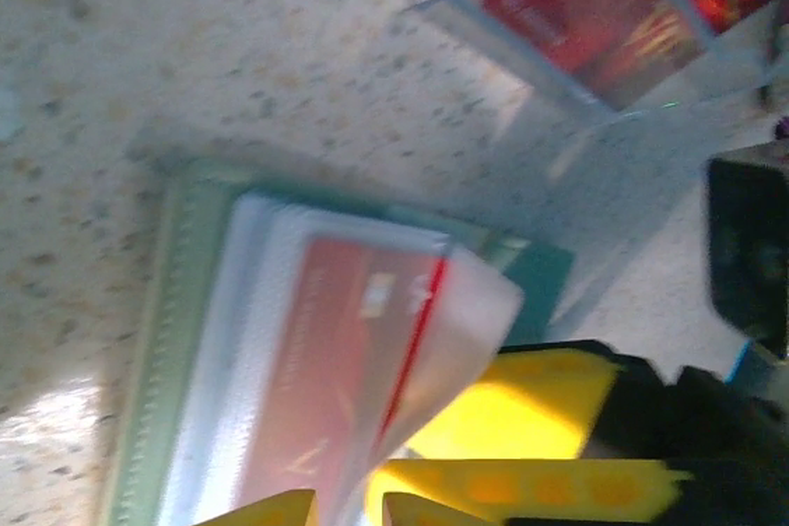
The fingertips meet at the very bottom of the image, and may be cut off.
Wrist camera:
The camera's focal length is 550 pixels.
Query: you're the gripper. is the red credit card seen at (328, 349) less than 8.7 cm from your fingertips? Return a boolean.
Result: True
